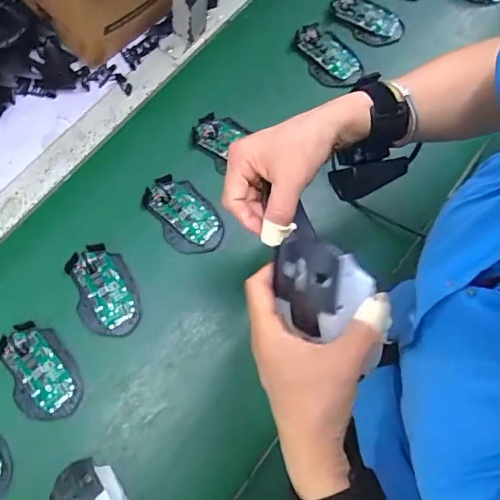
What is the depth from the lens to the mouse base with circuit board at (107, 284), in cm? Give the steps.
Edge pixels: (90, 244), (119, 336)
Actual span across the line of sight ≈ 11.8 cm
Span in the image = √((119 - 90)² + (336 - 244)²) = 96 px
Focal length ≈ 490 px
Depth = focal length · actual span / span in the image = 490 · 11.8 / 96 = 60.2 cm
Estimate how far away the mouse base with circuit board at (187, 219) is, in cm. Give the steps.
Edge pixels: (157, 178), (210, 252)
Actual span across the line of sight ≈ 11.7 cm
Span in the image = √((210 - 157)² + (252 - 178)²) = 91 px
Depth = focal length · actual span / span in the image = 490 · 11.7 / 91 = 63.0 cm
